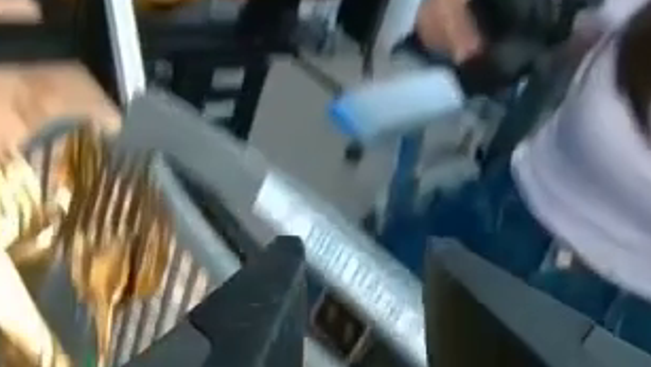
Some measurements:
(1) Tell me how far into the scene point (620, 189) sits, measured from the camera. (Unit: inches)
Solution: Its depth is about 27.5 inches.
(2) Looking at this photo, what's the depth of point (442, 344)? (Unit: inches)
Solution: It's roughly 3.6 inches from the lens.
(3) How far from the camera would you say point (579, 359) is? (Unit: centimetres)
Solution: Estimated at 6.8 centimetres.
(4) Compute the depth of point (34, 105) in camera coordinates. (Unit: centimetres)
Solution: Estimated at 61.5 centimetres.
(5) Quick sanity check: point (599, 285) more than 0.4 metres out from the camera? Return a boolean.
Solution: true
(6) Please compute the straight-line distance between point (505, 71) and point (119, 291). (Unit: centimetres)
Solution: Straight line: 30.8 centimetres.
